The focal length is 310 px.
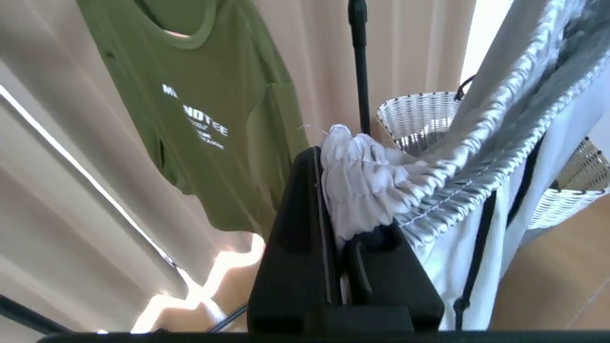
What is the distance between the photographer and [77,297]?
2.605 feet

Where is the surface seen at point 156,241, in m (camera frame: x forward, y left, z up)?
(0.841, 0.393, -0.193)

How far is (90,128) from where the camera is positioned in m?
0.627

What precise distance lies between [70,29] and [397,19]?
780 mm

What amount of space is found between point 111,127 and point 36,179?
0.167m

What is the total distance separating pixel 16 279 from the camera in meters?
0.674

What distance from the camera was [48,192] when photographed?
0.619 m

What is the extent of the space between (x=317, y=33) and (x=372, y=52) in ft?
0.691

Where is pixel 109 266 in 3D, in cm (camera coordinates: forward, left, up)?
(79.3, 49.4, -24.7)

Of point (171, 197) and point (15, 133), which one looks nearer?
point (15, 133)

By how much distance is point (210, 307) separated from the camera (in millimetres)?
1020

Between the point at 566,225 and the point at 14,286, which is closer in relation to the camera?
the point at 14,286

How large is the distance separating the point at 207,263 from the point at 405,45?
3.090 feet

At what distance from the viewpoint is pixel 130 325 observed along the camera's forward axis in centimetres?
95.1

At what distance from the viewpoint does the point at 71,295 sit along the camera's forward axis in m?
0.778

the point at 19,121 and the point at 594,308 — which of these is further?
the point at 594,308

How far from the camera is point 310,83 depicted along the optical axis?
2.722ft

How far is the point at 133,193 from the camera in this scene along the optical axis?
750 millimetres

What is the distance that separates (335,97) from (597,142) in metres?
0.642

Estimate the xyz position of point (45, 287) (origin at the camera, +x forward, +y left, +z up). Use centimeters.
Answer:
(72.4, 60.2, -27.5)

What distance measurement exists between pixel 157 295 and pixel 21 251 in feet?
1.276
